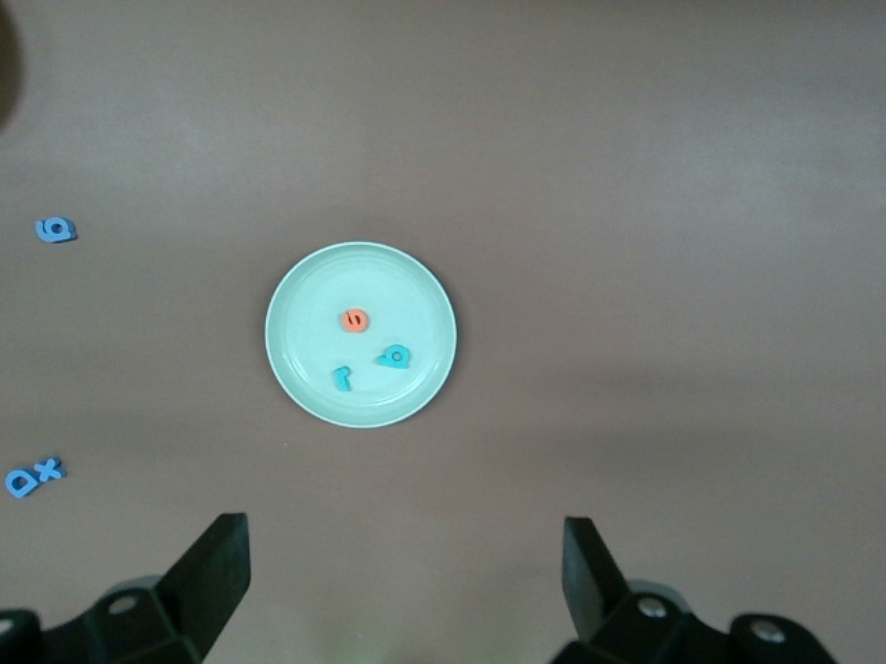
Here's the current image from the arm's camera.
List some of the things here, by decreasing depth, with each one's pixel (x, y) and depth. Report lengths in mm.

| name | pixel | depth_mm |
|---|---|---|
| blue letter | [50, 469] | 594 |
| blue letter | [396, 356] | 581 |
| turquoise plate | [359, 334] | 579 |

